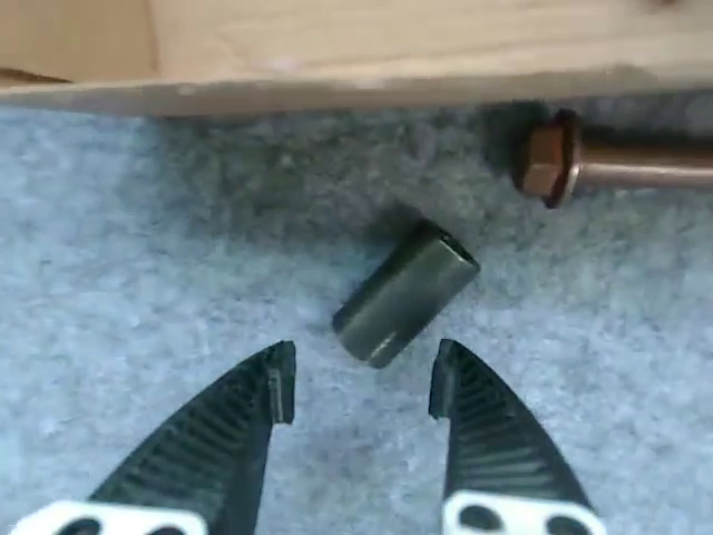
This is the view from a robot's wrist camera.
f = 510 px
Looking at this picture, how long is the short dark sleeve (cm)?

4.6 centimetres

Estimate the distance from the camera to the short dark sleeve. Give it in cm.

14.4 centimetres

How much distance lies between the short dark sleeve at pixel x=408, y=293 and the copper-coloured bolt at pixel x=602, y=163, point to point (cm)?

5.9 centimetres

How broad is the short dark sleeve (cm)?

2.1 centimetres

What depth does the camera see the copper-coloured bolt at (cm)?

12.1 centimetres

